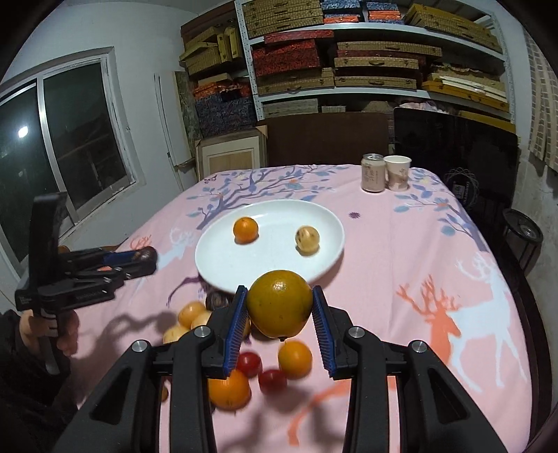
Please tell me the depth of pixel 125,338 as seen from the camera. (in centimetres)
24.9 centimetres
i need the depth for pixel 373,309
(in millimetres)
246 millimetres
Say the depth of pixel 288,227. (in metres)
0.422 metres
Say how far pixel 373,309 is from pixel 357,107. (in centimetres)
139.1 centimetres
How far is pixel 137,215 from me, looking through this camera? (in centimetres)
129.0 centimetres
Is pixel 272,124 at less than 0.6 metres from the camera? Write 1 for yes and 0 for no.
0
